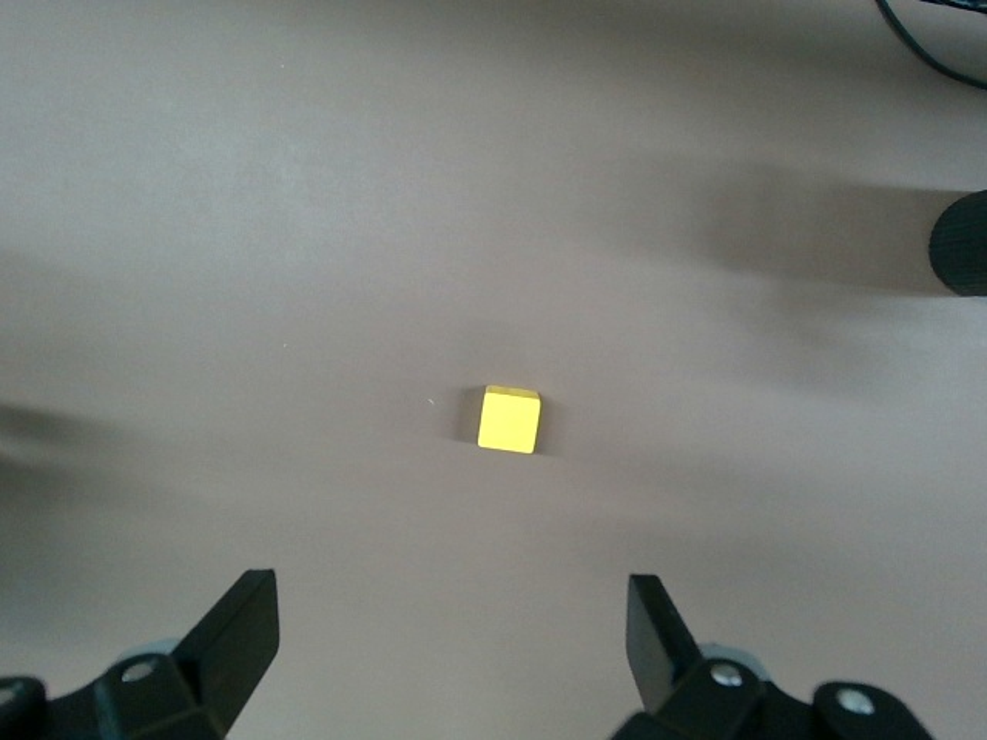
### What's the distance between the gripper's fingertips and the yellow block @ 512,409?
approx. 362 mm

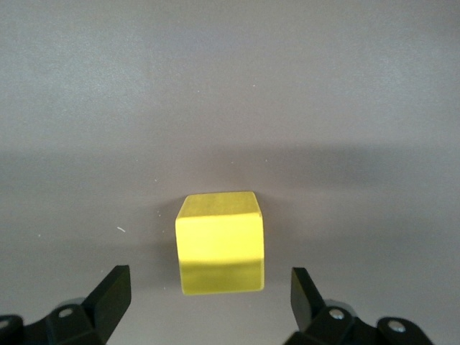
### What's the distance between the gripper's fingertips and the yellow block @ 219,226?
approx. 31 mm

